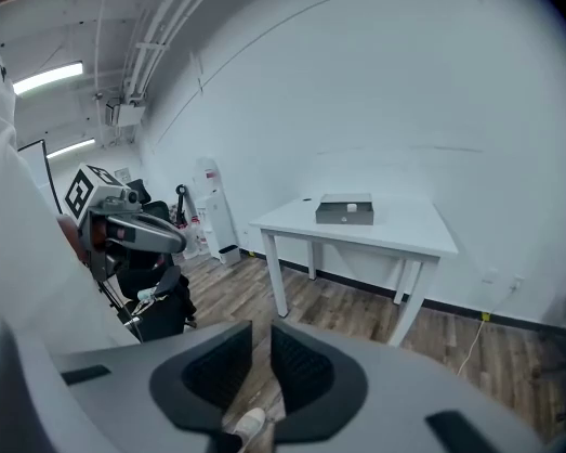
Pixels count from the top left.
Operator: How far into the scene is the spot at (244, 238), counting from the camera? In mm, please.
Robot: About 1897 mm
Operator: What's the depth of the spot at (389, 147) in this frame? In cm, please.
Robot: About 84.0 cm
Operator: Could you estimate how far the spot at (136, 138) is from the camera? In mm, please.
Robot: About 3053 mm
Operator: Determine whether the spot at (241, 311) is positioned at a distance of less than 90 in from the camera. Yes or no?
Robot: Yes
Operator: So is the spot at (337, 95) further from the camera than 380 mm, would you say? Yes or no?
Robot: Yes
